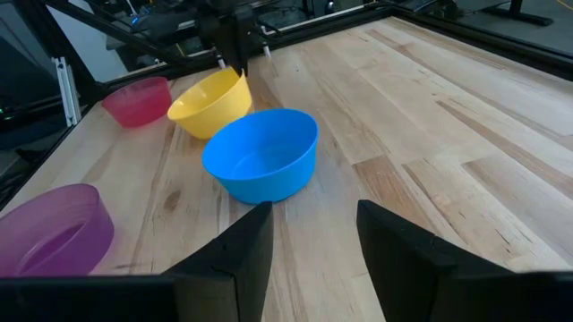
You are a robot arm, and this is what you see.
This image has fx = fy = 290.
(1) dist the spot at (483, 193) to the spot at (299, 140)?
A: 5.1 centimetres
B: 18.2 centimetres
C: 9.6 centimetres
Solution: B: 18.2 centimetres
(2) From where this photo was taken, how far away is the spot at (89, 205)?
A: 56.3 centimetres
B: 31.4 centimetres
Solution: B: 31.4 centimetres
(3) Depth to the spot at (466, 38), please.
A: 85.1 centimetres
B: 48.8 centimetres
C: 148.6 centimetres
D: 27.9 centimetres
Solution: B: 48.8 centimetres
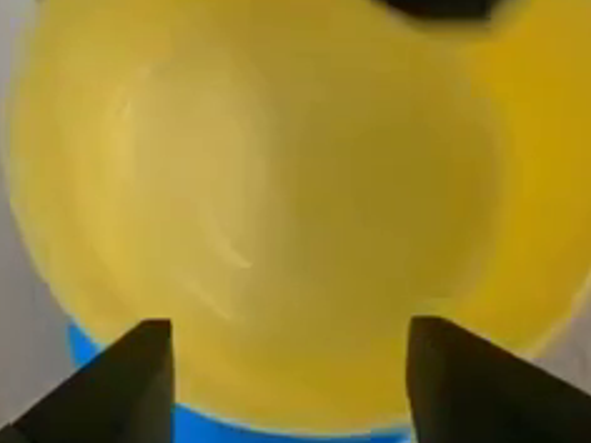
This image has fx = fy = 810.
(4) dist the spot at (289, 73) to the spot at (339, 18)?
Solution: 1.7 centimetres
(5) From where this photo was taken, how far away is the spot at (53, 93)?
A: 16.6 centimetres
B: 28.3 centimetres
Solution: A: 16.6 centimetres
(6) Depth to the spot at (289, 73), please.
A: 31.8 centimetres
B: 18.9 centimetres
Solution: B: 18.9 centimetres
